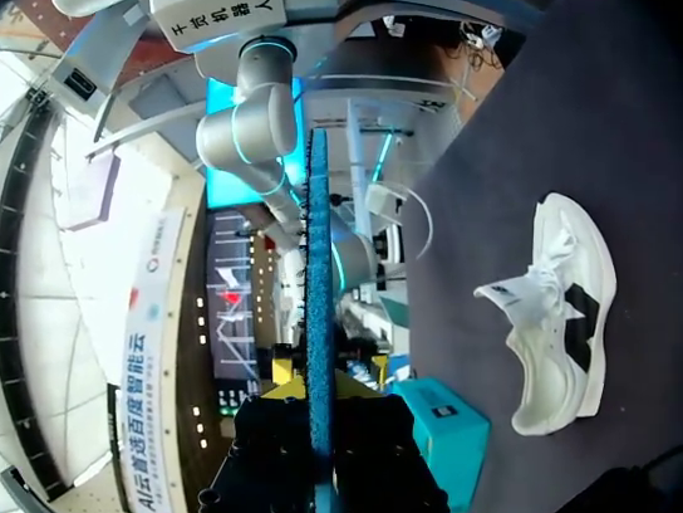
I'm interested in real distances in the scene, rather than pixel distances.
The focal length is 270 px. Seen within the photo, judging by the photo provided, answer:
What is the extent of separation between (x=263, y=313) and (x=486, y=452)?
229.68 inches

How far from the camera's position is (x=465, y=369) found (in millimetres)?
565

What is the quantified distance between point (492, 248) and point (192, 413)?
6172 mm

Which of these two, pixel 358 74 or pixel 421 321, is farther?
pixel 358 74

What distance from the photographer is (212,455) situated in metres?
4.609

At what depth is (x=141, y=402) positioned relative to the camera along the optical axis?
11.988 feet

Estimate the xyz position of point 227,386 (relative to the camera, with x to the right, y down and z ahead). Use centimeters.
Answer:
(-259.9, 299.9, 521.2)

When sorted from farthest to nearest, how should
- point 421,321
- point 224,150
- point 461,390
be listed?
point 421,321
point 461,390
point 224,150

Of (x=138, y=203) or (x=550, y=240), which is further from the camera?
(x=138, y=203)

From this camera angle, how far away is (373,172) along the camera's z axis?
4545 millimetres

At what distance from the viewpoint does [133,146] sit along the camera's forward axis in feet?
10.276

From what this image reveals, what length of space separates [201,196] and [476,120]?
5.606 meters

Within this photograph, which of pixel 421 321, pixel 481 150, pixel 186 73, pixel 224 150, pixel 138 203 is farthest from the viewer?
pixel 138 203

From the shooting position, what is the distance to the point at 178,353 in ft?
13.822

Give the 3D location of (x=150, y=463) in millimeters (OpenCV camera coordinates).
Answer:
(-3970, 4340, 3167)

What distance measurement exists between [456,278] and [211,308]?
5.855 metres

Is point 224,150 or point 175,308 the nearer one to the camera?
point 224,150

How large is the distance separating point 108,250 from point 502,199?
19.468 ft

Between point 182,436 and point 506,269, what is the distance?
237.08 inches

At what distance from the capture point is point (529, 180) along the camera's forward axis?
335mm

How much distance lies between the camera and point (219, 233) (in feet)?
18.644

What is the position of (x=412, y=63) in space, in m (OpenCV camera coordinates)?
(0.585, -1.525, 1.644)

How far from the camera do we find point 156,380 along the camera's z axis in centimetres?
390.5
